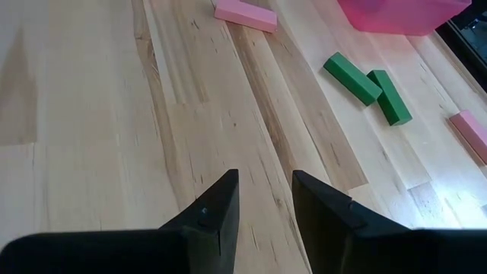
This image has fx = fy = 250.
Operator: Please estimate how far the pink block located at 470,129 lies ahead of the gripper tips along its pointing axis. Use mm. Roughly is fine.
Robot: 210 millimeters.
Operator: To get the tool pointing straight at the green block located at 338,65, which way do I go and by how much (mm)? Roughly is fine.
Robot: 97 millimeters right; 31 millimeters up.
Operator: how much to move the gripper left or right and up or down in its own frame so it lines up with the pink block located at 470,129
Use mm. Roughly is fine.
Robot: 278 millimeters right; 47 millimeters down.
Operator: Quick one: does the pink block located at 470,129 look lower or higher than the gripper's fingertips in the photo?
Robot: Higher.
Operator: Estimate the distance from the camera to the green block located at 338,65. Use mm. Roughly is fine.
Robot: 297 millimeters.
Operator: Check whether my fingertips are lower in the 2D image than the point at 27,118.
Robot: Yes.
